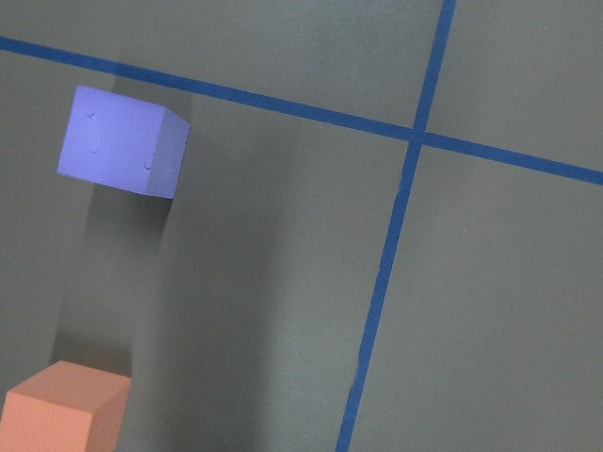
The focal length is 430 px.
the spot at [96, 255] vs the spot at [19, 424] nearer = the spot at [19, 424]
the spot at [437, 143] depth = 13.5 in
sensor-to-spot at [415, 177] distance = 13.6 in
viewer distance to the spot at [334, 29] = 13.5 in
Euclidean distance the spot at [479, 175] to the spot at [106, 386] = 13.0 in
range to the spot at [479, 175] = 13.5 in
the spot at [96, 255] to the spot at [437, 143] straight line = 11.3 in
